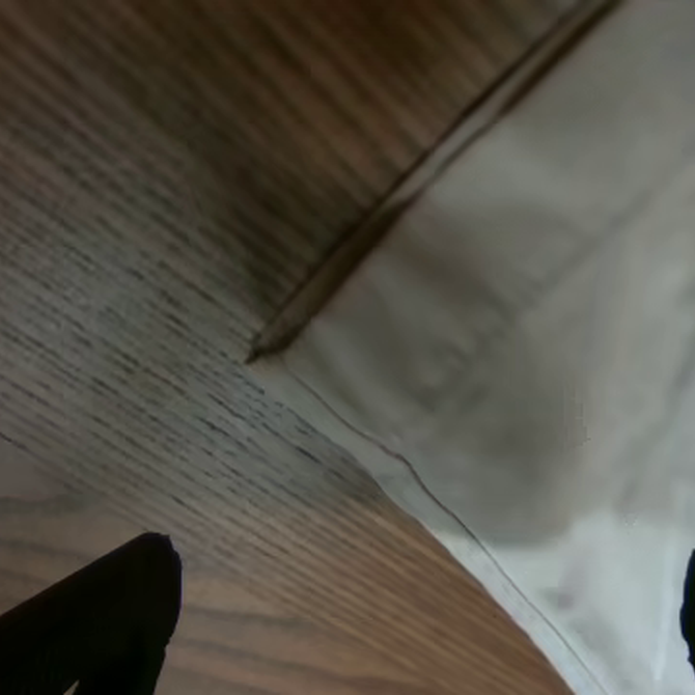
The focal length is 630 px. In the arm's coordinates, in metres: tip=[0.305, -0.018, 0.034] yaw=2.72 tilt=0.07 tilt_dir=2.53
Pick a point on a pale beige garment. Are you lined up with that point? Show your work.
Pale beige garment: pixel (680, 340)
Going straight down, the gripper lands at: (420, 408)
Offset right in the picture ≈ 0.055 m
Offset up in the picture ≈ 0.015 m
Picture right, in the arm's axes = (cos(yaw), sin(yaw)) = (cos(2.72), sin(2.72)) = (-0.912, 0.409)
Picture up, in the arm's axes = (-sin(yaw), cos(yaw)) = (-0.409, -0.912)
Move = offset right × picture right + offset up × picture up = 0.055 × (-0.912, 0.409) + 0.015 × (-0.409, -0.912) = (-0.056, 0.009) m
Goal = tip + move = (0.305, -0.018) + (-0.056, 0.009) = (0.249, -0.009) m
Length of the move = √((-0.056)² + 0.009²) = 0.057 m
Lined up (within 0.02 m)? 0.057 ≥ 0.02, so no
